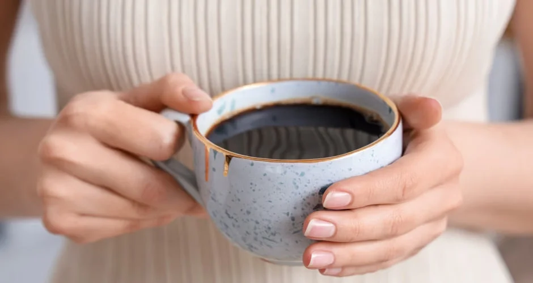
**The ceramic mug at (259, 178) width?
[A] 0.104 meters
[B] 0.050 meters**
A

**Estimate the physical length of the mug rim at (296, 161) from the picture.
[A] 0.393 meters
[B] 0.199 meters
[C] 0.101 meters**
C

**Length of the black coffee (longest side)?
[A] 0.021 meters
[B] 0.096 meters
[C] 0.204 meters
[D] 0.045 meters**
B

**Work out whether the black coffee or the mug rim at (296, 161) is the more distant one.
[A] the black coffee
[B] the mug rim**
A

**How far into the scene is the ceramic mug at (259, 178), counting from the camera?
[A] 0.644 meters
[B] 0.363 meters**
B

